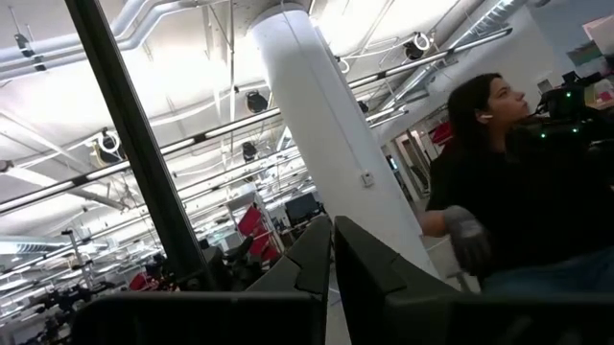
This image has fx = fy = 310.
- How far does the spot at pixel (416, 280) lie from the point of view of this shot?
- approx. 0.06 meters
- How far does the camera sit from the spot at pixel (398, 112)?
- approx. 4.79 meters
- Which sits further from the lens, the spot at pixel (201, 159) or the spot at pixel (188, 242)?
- the spot at pixel (201, 159)
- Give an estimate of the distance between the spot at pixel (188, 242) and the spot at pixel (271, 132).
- approx. 4.50 meters
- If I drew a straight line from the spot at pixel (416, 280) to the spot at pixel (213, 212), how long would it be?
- approx. 4.59 meters
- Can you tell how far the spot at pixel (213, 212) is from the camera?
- approx. 4.42 meters
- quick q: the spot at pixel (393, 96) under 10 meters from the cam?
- yes
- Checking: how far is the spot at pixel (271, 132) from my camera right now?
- approx. 4.66 meters
